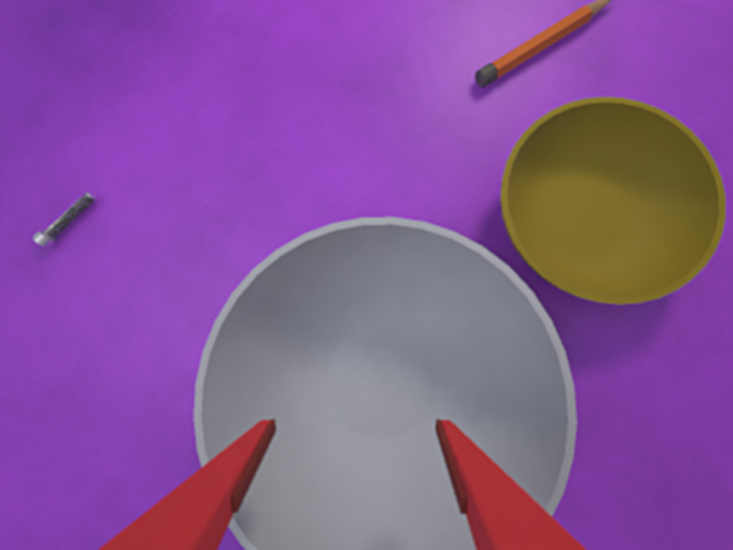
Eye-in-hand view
### distance from camera to the pencil @ (x=537, y=43) in cm?
20 cm

### Work out how far the bolt @ (x=63, y=221) is from the camera's viewpoint. Answer in cm.
20 cm

### distance from camera to pixel (x=130, y=149) in cm?
21 cm

### Please determine whether pixel (x=20, y=305) is closer to the camera than pixel (x=331, y=282).
no

### In this photo, does pixel (x=63, y=162) lie less than 30 cm from the point the shot was taken from?
yes

### The bowl @ (x=378, y=386) or pixel (x=451, y=262), farther from camera?
the bowl @ (x=378, y=386)

### What's the distance from my viewpoint to pixel (x=624, y=186) in cm?
19 cm

